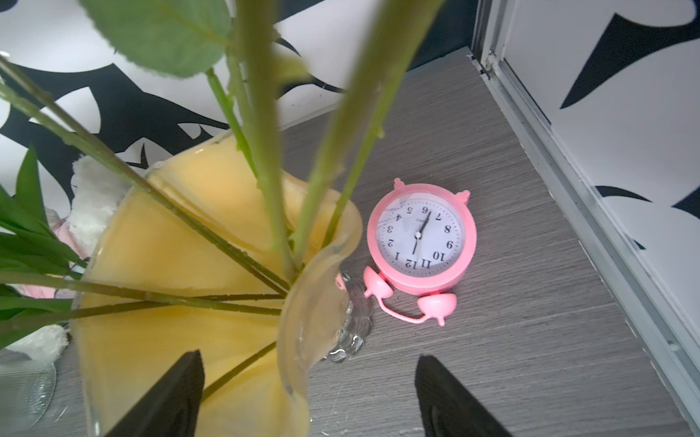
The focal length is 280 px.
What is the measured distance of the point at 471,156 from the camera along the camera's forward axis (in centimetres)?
35.2

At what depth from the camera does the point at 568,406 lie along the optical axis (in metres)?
0.253

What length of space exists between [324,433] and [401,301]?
0.146 meters

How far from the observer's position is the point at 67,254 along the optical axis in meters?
0.226

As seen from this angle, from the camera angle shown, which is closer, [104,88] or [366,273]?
[366,273]

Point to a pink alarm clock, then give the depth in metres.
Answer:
[421,240], 0.301 metres

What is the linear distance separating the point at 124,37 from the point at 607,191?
434mm

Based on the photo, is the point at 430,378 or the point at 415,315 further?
the point at 415,315

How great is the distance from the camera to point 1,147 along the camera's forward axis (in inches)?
14.33

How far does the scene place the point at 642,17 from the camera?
24.1 cm

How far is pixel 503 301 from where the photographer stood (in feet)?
0.951

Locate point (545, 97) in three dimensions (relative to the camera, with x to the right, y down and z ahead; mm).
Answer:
(247, -146, 378)

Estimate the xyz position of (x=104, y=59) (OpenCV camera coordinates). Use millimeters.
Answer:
(-312, -189, 313)

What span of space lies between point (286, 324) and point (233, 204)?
97mm

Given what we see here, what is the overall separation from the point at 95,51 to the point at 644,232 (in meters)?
0.638

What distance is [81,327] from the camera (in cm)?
12.2

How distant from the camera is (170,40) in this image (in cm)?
8.0

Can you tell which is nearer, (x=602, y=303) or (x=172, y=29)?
(x=172, y=29)

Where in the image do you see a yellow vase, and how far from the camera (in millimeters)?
(180, 261), 160 millimeters
